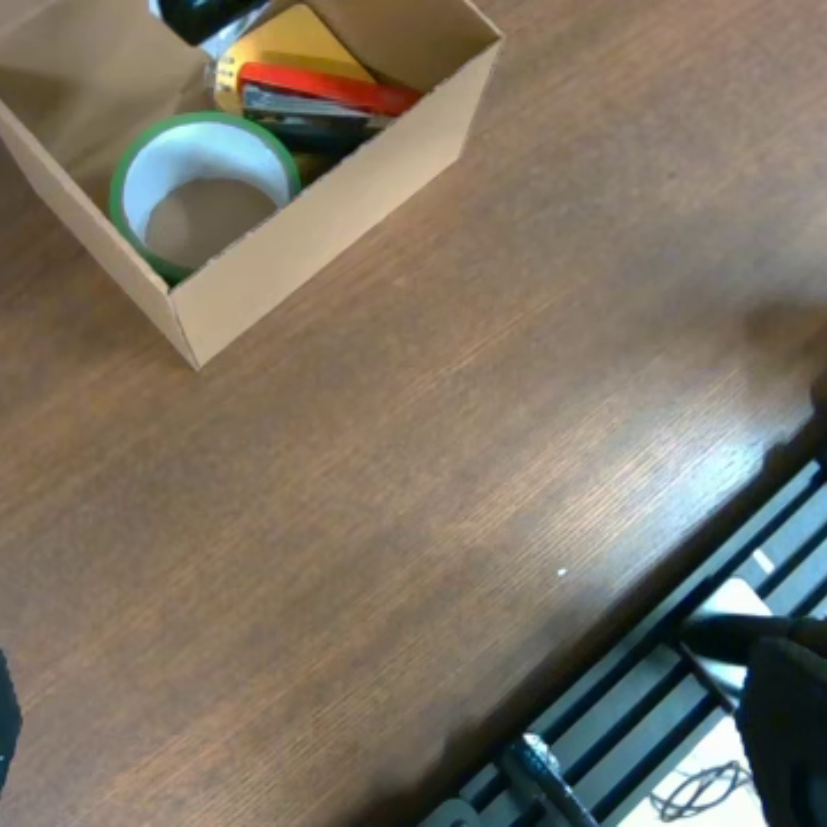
1. How far ahead of the fingertips, along the approach axis, is the yellow notepad in cm? Return JSON.
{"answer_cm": 39.0}
2. Give the depth of the box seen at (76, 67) relative to the camera. Use cm. Return JSON.
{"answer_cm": 34.6}
3. Tell me the gap between the fingertips and the green tape roll. Use cm. Return JSON.
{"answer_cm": 33.7}
4. For alignment with the yellow notepad, what lateral step should the arm take in cm? Return JSON. Positive means right.
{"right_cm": -5.4}
